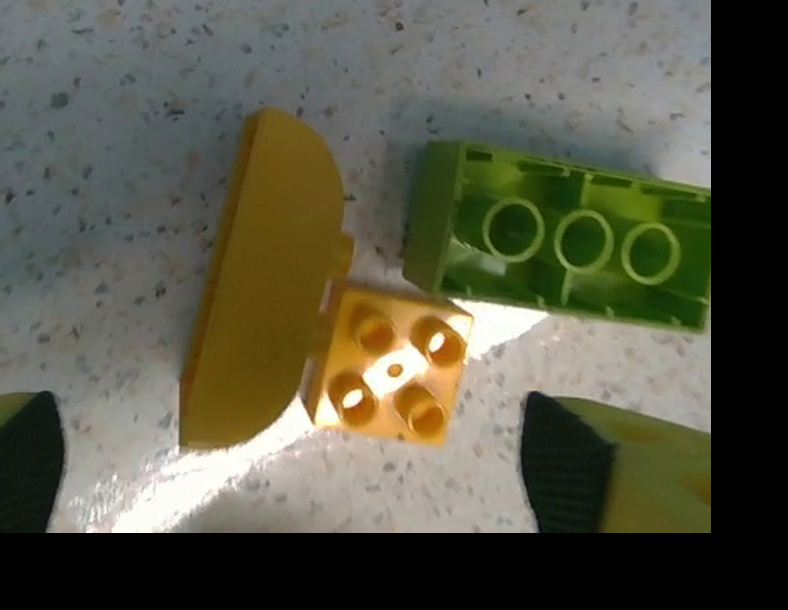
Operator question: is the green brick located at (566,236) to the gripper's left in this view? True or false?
False.
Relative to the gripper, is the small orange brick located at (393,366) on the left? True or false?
False.
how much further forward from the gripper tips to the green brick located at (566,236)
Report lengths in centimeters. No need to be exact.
5 centimetres.
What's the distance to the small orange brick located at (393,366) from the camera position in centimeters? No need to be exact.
14 centimetres.
